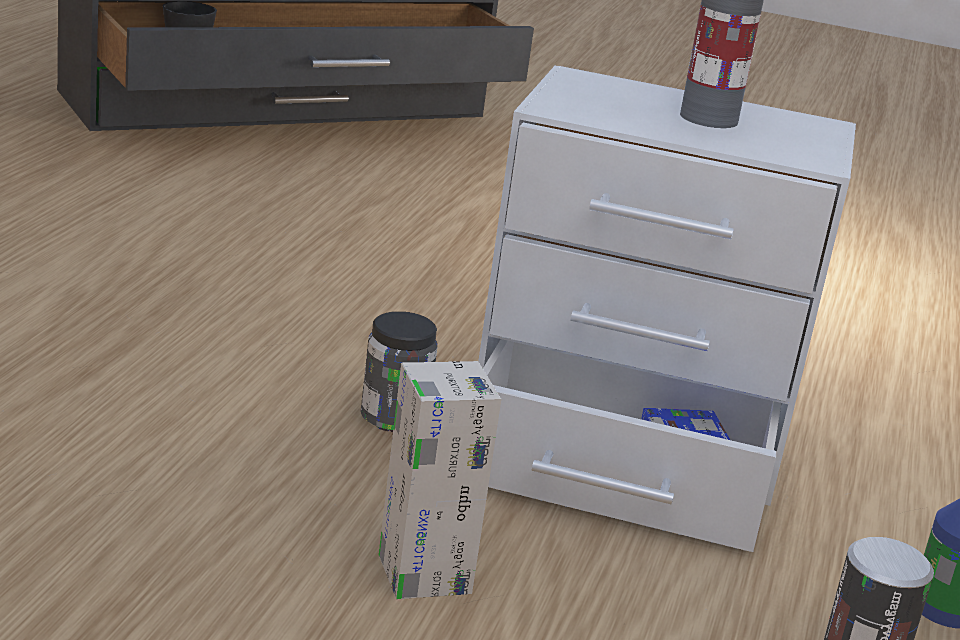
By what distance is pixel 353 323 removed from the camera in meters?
1.850

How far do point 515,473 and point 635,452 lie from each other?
0.126m

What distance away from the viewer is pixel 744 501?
1.460 meters

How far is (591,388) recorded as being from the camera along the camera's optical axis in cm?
167.8

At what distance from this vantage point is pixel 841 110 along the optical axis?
302.4 cm

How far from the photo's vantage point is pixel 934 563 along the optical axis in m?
1.412

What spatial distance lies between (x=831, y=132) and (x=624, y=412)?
0.377 meters

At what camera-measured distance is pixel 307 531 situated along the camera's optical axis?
4.686ft

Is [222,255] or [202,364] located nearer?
[202,364]

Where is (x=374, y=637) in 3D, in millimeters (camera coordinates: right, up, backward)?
(-90, -272, -1295)

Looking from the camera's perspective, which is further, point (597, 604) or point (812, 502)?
point (812, 502)

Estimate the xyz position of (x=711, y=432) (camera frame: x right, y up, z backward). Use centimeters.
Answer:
(24.4, -11.8, -159.5)

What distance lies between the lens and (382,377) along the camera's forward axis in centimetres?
159.0

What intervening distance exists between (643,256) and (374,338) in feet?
0.988

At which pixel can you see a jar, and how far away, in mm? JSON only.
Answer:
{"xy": [386, 358], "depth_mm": 1580}

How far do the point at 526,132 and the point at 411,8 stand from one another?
1.174 meters

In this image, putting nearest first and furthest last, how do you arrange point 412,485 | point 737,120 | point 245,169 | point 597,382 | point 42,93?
point 412,485 < point 737,120 < point 597,382 < point 245,169 < point 42,93

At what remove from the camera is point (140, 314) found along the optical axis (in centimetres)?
179.8
